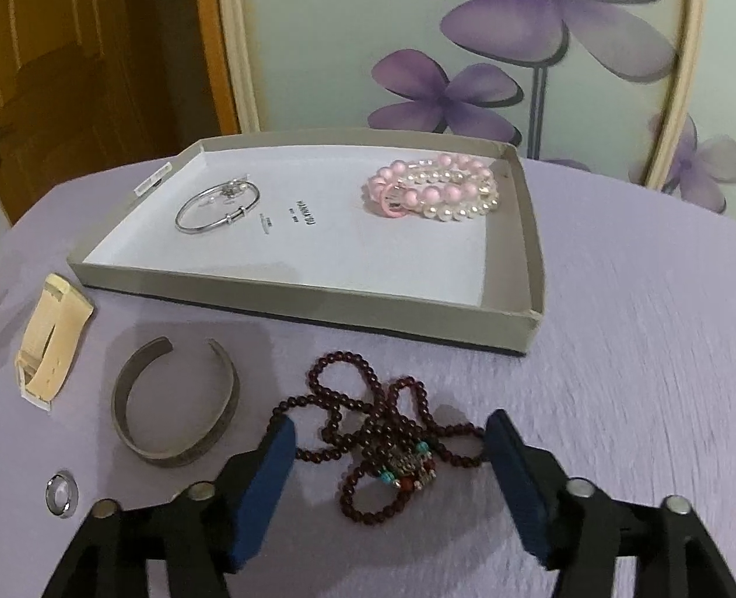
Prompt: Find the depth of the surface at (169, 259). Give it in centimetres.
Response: 21.2 cm

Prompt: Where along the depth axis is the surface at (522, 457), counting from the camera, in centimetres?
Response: 8.0 cm

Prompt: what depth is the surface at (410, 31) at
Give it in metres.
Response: 0.477 m

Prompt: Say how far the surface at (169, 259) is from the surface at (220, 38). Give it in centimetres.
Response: 57.1 cm

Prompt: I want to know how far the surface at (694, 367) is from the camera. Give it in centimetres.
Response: 12.8 cm

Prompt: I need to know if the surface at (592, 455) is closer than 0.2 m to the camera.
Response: Yes

